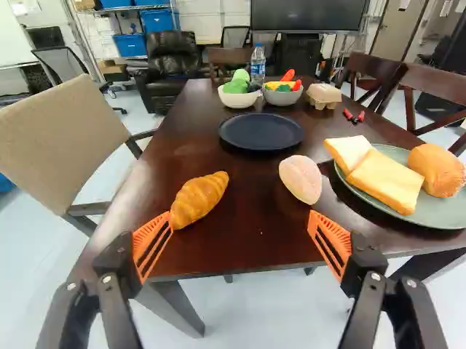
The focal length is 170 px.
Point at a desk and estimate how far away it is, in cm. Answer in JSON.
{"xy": [245, 237], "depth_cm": 27.1}
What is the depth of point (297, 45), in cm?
288.3
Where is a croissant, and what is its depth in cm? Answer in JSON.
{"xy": [199, 197], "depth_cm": 28.3}
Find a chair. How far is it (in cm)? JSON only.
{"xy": [65, 138], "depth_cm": 49.9}
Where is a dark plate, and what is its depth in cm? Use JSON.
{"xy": [261, 132], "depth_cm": 53.2}
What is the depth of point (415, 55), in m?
3.893
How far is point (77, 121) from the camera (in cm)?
54.2
